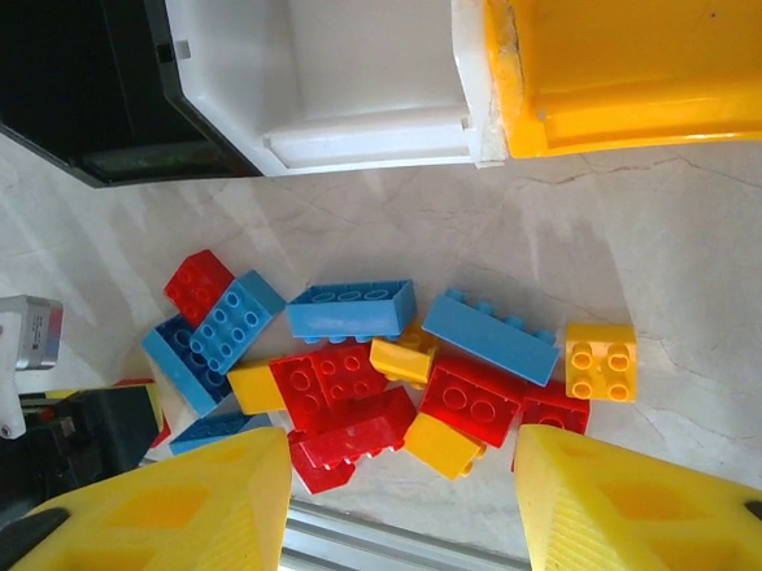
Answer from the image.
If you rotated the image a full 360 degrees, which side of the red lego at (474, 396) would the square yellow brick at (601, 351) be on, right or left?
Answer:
right
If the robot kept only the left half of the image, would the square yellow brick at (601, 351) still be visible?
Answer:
no
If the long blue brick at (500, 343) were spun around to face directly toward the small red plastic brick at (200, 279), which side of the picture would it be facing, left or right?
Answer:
left
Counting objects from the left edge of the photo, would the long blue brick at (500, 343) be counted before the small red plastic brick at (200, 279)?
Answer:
no
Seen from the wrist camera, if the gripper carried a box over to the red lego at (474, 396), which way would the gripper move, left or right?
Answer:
right
